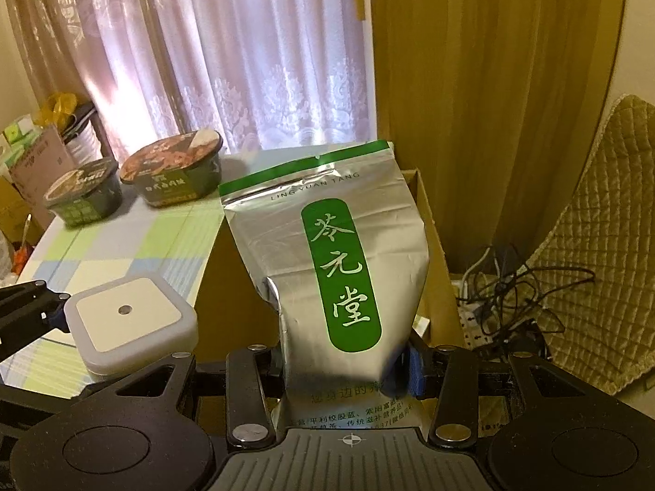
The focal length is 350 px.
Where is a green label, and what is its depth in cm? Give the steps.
Location: (350, 310)
Endpoints: (317, 281), (367, 269)
Size in the image = √((367 - 317)² + (281 - 269)²) = 51 px
Real size ≈ 1.7 cm
Distance = focal length · real size / size in the image = 350 · 1.7 / 51 = 11.7 cm
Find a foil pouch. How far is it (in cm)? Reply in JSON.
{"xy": [330, 237], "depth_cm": 11.7}
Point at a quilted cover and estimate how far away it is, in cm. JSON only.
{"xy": [641, 220], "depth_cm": 42.4}
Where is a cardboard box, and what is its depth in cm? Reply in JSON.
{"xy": [235, 318], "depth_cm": 34.3}
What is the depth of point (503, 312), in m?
0.691
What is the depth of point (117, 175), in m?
0.567
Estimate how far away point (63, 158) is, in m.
1.093
